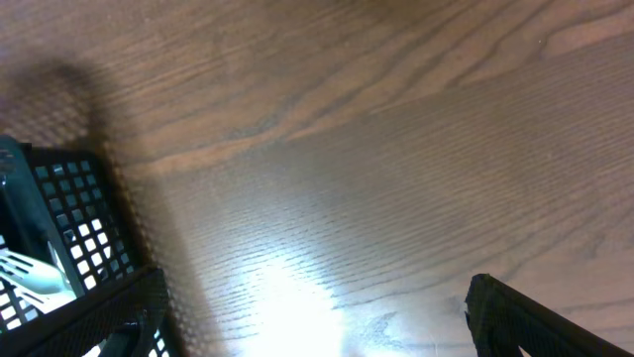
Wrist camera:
The gripper must shift which way to line up with the black basket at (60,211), left or right?
A: left
B: right
=> A
remaining end effector advance to the fork?
A: 3.9 centimeters
B: 14.2 centimeters
C: 2.1 centimeters
D: 7.5 centimeters
=> B
How far does the camera sit from the black basket?
A: 43.3 centimeters
B: 22.3 centimeters
=> B
How far sideways must you move the gripper to be aligned with the fork?
A: 24.0 centimeters right
B: 24.0 centimeters left
=> B
